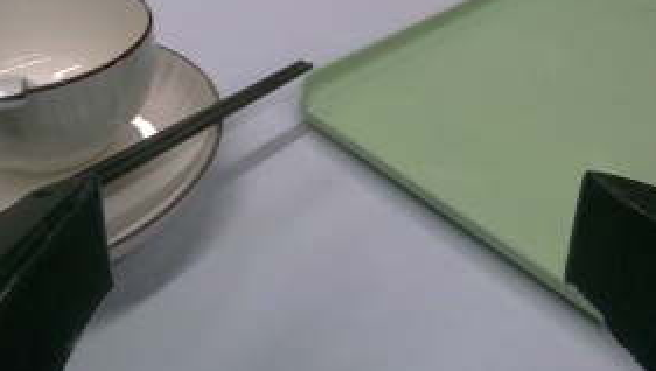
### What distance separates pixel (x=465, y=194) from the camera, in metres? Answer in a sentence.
The camera sees pixel (x=465, y=194) at a depth of 0.262 metres.

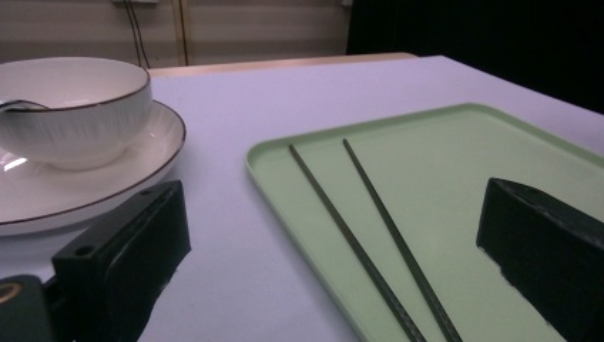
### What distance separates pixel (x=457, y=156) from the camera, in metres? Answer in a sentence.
The camera sees pixel (x=457, y=156) at a depth of 0.339 metres.

